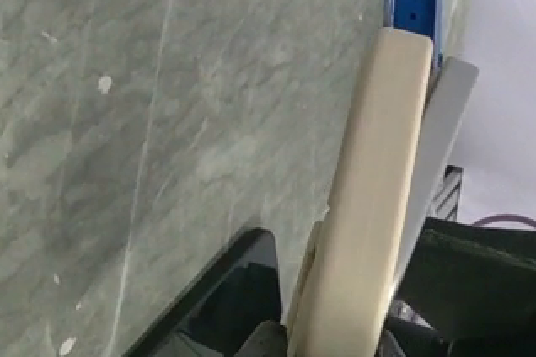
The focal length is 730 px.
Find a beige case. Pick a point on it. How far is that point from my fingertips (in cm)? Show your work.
Where the fingertips would meet: at (332, 339), depth ≈ 14.9 cm
Beige case: at (346, 270), depth ≈ 12.2 cm
Forward = object depth − fingertip depth = 12.2 − 14.9 = -2.7 cm
Right of the fingertips ≈ 0.3 cm
Down from the fingertips ≈ -1.5 cm
Distance = √(forward² + right² + down²) = √((-2.7)² + 0.3² + (-1.5)²) = 3.1 cm
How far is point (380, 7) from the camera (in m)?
0.459
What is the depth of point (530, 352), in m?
0.238
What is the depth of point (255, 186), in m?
0.367
